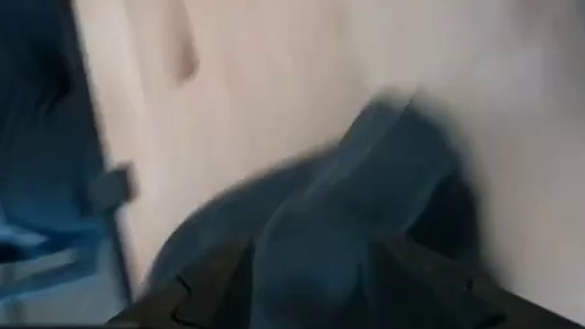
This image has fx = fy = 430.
depth to the dark grey hat at (331,229) (cm) ... 17
the surface at (210,50) depth estimate (cm) ... 25
depth reading for the surface at (398,170) (cm) ... 17
the surface at (4,23) observed depth (cm) ... 58
